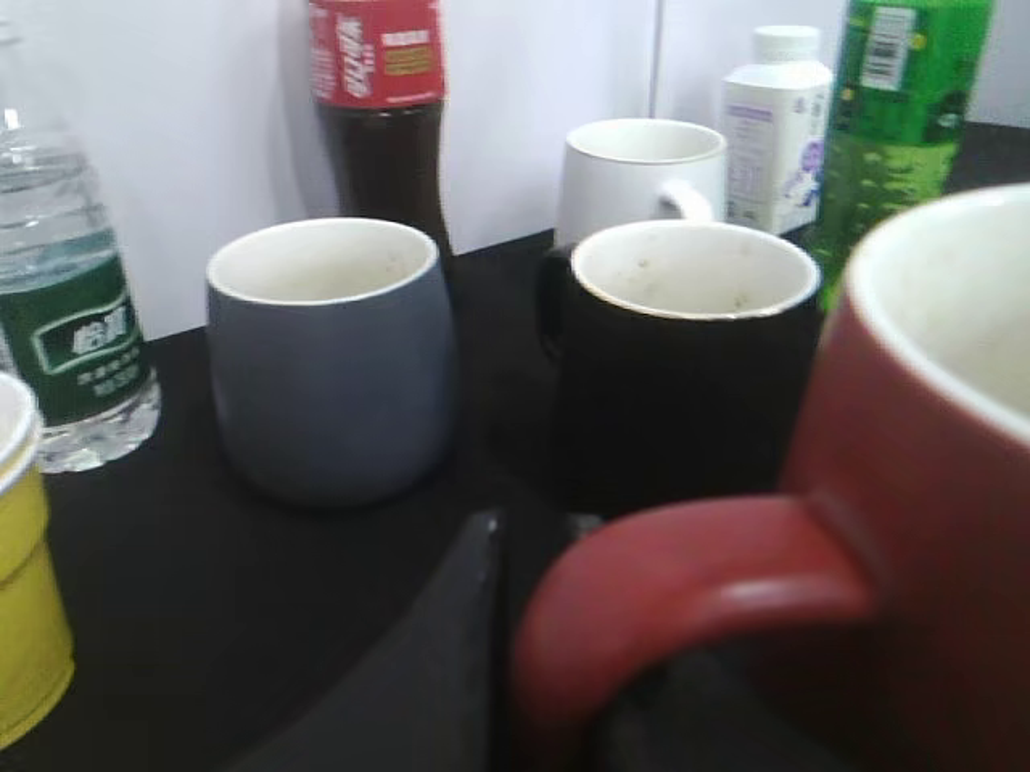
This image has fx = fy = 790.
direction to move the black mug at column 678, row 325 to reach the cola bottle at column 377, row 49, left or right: left
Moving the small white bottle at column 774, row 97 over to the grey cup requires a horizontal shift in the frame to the left.
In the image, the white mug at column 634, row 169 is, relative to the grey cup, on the right.
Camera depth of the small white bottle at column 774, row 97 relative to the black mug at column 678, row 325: farther.
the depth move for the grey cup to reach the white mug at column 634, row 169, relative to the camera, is farther
